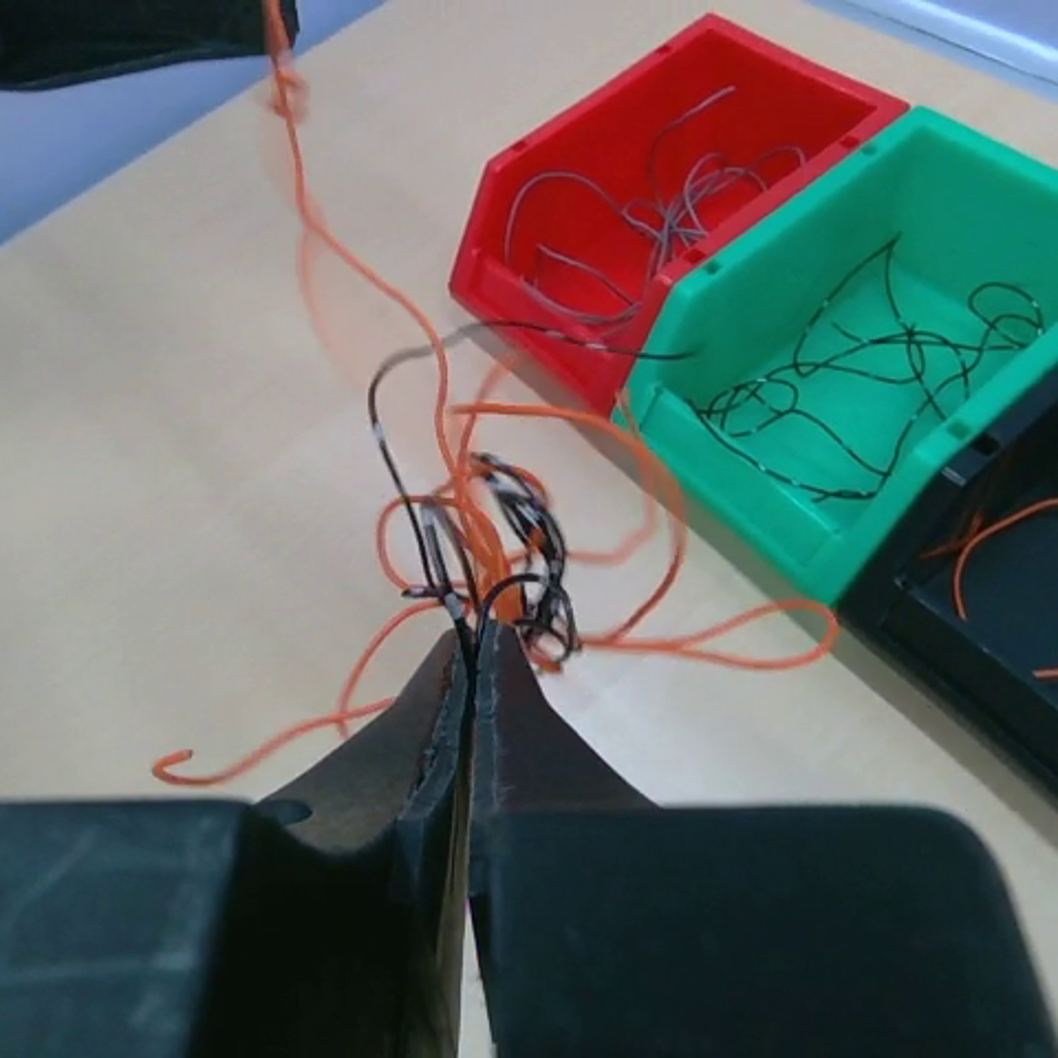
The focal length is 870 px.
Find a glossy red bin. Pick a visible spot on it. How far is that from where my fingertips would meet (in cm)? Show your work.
Where the fingertips would meet: at (480, 647), depth ≈ 14.9 cm
Glossy red bin: at (787, 100), depth ≈ 40.0 cm
Ahead = object depth - fingertip depth = 40.0 - 14.9 = 25.1 cm
Right of the fingertips ≈ 13.3 cm
Down from the fingertips ≈ -22.0 cm
Distance = sqrt(ahead^2 + right^2 + down^2) = sqrt(25.1^2 + 13.3^2 + (-22.0)^2) = 35.9 cm
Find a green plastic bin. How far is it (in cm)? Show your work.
Pixel: (970, 210)
Edge pixels: (699, 501), (1034, 162)
Apparent size = sqrt((1034 - 699)^2 + (501 - 162)^2) = 477 px
Actual size ≈ 18.5 cm
Depth = focal length * actual size / apparent size = 870 * 18.5 / 477 = 33.7 cm
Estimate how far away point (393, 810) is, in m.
0.074
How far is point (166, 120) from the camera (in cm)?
63.4
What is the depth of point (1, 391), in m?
0.503
